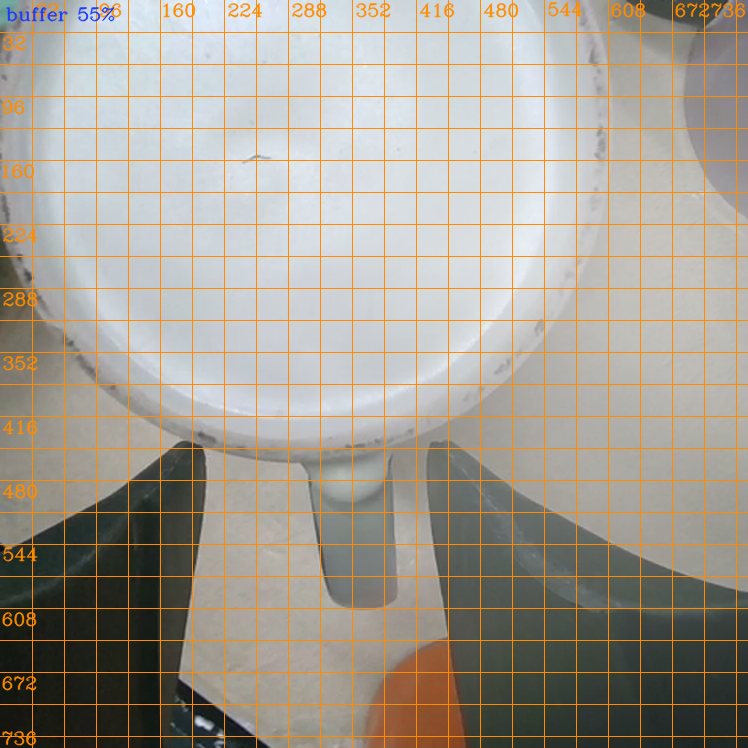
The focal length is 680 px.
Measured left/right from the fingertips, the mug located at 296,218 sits 0.1 in to the left.
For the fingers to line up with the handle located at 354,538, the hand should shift 0.3 in to the right.
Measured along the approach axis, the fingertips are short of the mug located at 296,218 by 0.3 in.
